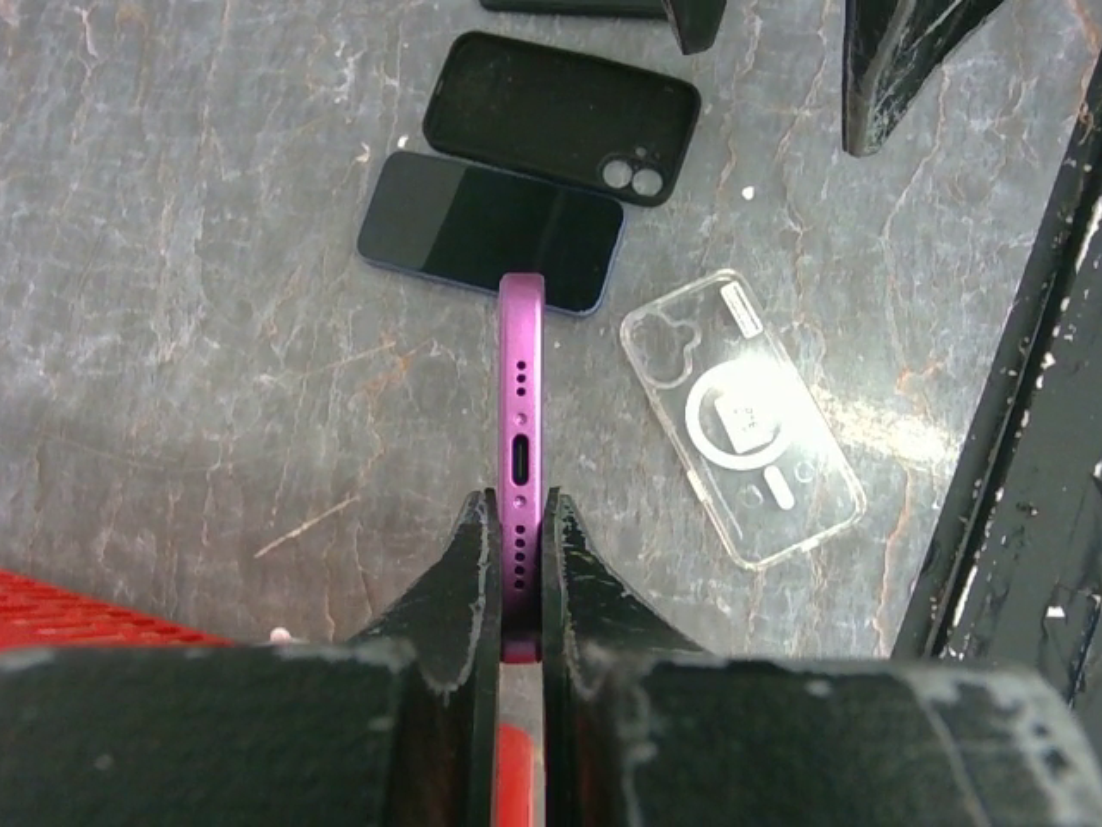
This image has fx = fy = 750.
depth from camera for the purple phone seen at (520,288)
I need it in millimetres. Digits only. 130
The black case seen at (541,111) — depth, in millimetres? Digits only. 432
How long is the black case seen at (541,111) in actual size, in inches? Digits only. 6.0
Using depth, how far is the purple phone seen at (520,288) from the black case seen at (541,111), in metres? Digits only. 0.339
